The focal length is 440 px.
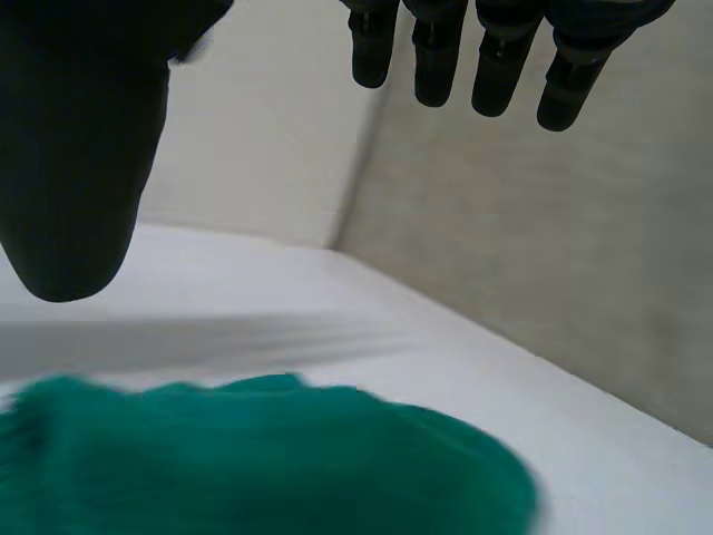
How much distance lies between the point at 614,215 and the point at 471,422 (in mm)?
398

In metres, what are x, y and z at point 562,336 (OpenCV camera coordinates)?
(0.301, 0.104, 0.629)

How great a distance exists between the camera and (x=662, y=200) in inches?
21.81

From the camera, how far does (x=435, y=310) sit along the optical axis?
660 millimetres

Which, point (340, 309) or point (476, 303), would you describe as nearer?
point (340, 309)

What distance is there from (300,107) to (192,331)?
51.1 cm

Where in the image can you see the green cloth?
[267,458]

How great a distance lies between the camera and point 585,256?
614 mm

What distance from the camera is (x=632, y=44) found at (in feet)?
1.946

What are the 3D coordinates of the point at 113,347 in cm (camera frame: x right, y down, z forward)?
(-17.5, 6.1, 31.8)

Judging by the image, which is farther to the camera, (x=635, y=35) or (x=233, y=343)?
(x=635, y=35)

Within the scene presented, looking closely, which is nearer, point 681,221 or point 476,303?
point 681,221

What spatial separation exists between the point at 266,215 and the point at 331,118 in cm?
21.3

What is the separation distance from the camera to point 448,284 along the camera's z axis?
775 mm

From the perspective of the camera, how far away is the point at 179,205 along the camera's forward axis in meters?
0.669

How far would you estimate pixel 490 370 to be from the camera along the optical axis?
1.609ft

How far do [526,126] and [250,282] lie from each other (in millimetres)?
499

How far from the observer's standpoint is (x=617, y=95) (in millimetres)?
601
